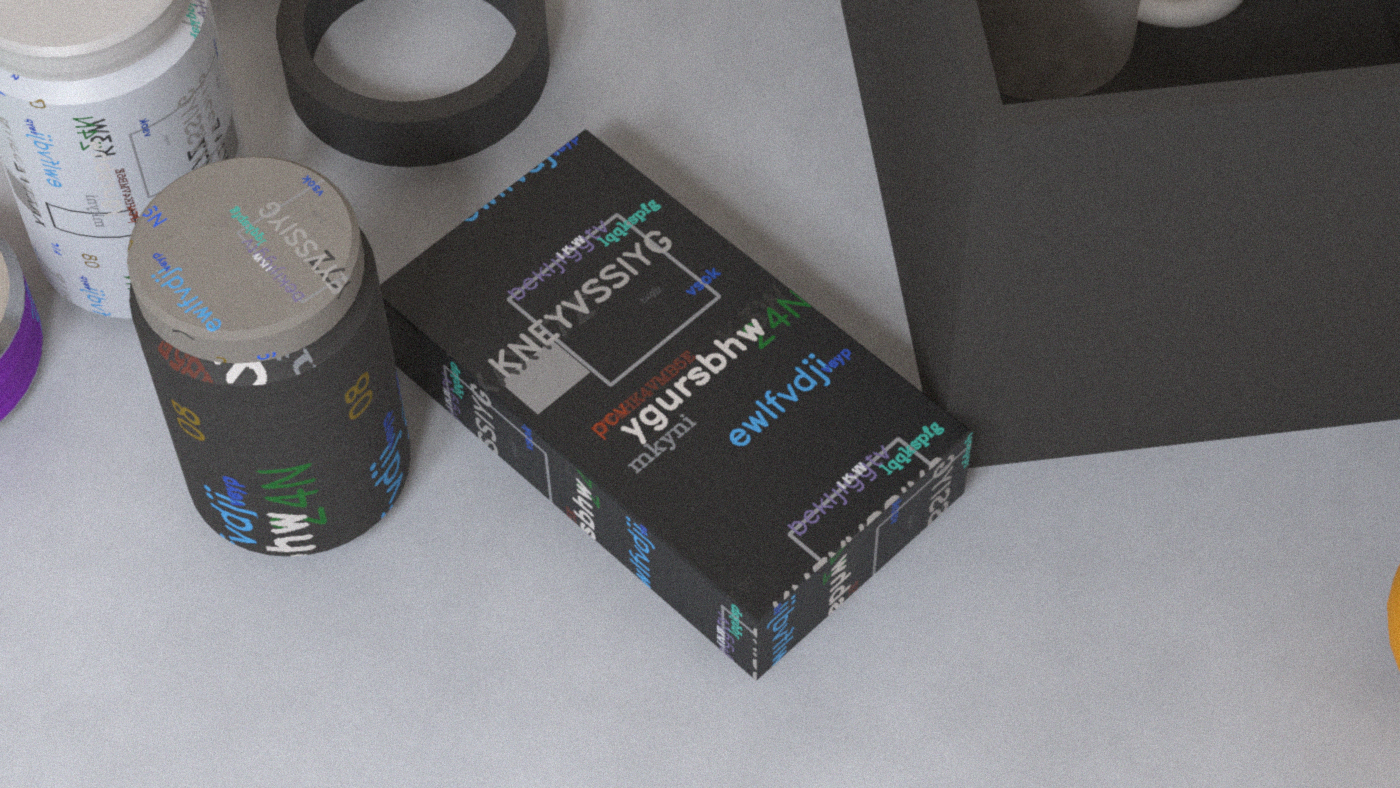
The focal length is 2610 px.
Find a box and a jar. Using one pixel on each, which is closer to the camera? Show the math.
Box: at (674, 399), depth ≈ 81.2 cm
Jar: at (270, 354), depth ≈ 73.4 cm
Comparison: 73.4 < 81.2
Closer: jar
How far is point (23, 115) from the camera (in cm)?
78.9
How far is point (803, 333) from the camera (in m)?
0.825
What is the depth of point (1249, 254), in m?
0.762
